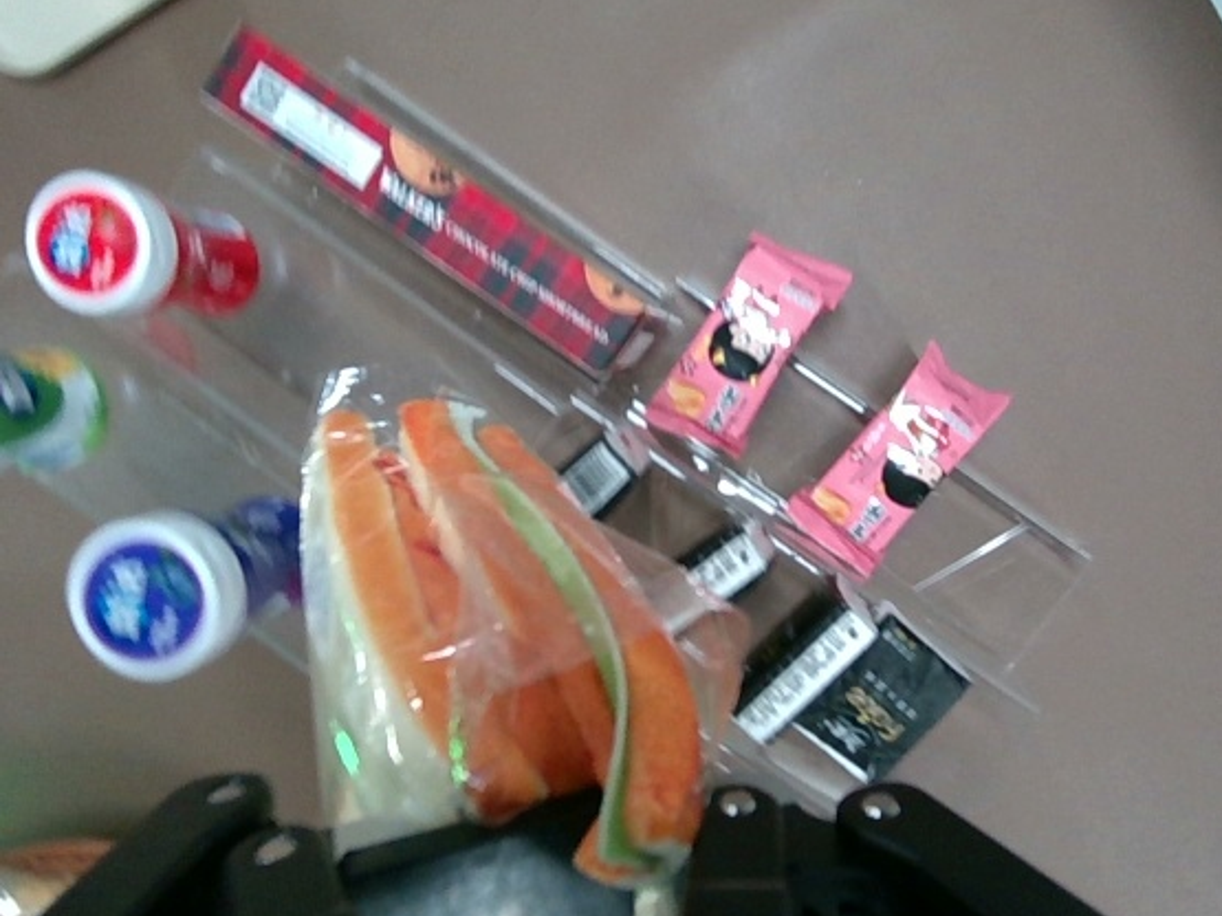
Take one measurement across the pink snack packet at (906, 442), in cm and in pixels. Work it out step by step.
True span: about 11.6 cm
Edges: (824, 545), (959, 377)
Span in pixels = sqrt((959 - 824)^2 + (545 - 377)^2) = 216 px
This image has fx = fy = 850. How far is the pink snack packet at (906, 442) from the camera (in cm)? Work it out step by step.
Distance from the camera = focal length * true span / span in pixels = 850 * 11.6 / 216 = 45.6 cm
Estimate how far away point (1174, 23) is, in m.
0.489
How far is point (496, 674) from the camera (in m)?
0.118
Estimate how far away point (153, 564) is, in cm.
29.2
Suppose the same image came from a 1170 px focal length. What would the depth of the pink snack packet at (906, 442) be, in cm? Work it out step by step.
Distance from the camera = focal length * true span / span in pixels = 1170 * 11.6 / 216 = 62.8 cm
